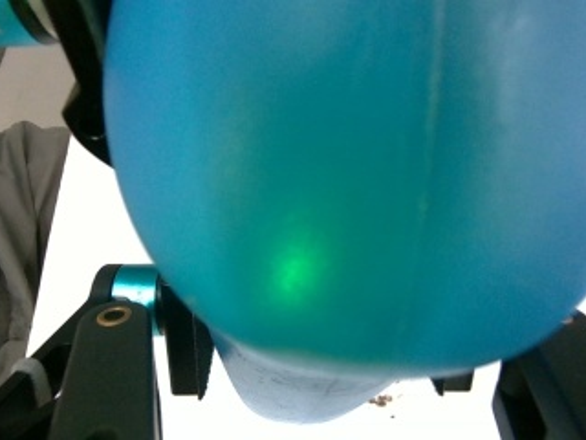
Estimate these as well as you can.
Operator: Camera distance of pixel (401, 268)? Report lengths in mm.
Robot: ~46 mm
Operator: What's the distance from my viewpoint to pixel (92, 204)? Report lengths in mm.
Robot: ~305 mm
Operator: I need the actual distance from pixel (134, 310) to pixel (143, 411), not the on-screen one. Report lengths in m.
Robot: ~0.023 m
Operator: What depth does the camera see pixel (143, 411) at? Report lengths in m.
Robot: ~0.050 m
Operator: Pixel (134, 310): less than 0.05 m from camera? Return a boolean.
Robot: false
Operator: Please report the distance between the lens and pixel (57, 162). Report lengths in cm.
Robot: ~36.0 cm
